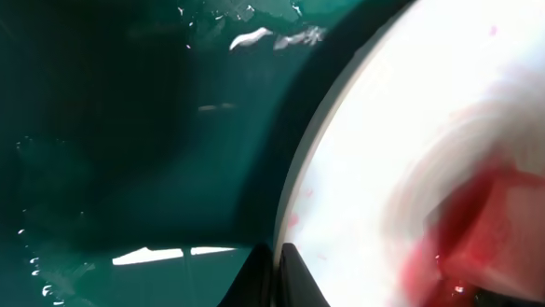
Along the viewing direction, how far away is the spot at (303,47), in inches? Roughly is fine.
Approx. 3 in.
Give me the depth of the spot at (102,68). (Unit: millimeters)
Approx. 74 mm.
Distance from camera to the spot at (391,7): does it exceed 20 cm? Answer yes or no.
No.
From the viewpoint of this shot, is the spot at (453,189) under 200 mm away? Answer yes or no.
Yes.
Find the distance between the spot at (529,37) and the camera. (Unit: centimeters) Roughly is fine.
Approx. 10 cm.
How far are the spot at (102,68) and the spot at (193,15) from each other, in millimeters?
Approx. 26 mm.
